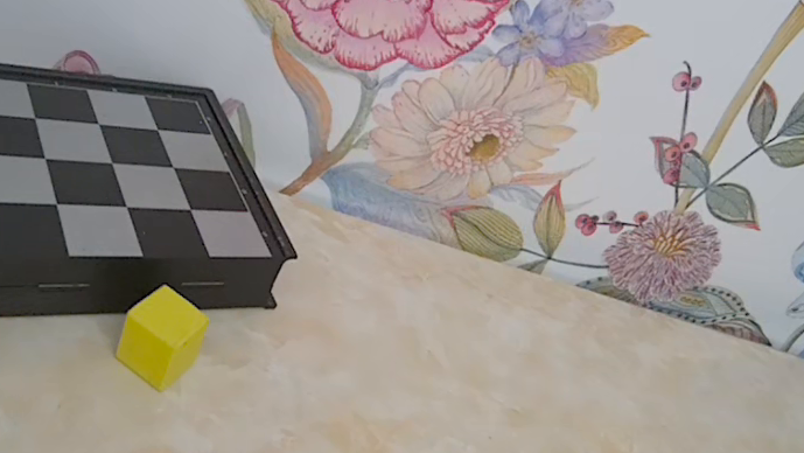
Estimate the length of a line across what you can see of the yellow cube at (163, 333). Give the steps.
Actual size ≈ 4.0 cm
Edge pixels: (133, 373), (188, 302)
Size in pixels = √((188 - 133)² + (373 - 302)²) = 90 px
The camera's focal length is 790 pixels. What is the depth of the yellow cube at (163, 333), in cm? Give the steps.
Distance = focal length · actual size / size in pixels = 790 · 4.0 / 90 = 35.1 cm
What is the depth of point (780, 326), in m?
0.65
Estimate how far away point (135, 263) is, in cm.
38.0
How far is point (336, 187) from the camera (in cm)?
56.7
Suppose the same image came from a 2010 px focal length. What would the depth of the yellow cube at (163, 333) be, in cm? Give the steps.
Distance = focal length · actual size / size in pixels = 2010 · 4.0 / 90 = 89.3 cm
